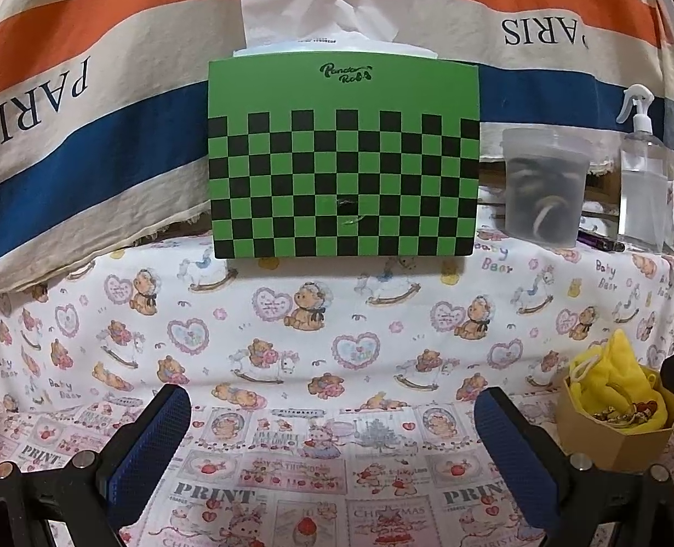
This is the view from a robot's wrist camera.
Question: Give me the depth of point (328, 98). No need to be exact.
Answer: About 18 cm from the camera.

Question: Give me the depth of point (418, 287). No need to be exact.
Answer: About 24 cm from the camera.

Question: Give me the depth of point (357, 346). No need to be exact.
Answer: About 25 cm from the camera.

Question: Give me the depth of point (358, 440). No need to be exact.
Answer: About 23 cm from the camera.

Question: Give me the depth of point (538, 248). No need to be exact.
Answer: About 25 cm from the camera.

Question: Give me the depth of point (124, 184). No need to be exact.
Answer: About 22 cm from the camera.

